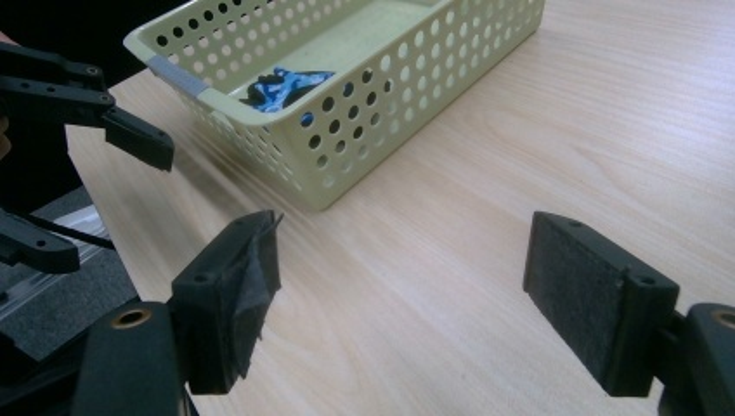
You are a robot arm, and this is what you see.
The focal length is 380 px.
Please report the distance between the lens and the cloth near (x=283, y=85). Report lengths in inches. Digits only. -> 12.2
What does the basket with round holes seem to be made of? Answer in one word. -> Plastic
Work out whether the spot at pixel (x=541, y=130) or the spot at pixel (x=626, y=338) is the more distant one. -> spot at pixel (x=541, y=130)
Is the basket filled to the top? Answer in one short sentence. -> No, the basket is mostly empty.
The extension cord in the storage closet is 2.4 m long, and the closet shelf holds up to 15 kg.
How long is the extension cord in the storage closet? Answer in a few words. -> 2.4 m long
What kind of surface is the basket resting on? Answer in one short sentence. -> It is resting on a light wood-grain tabletop.
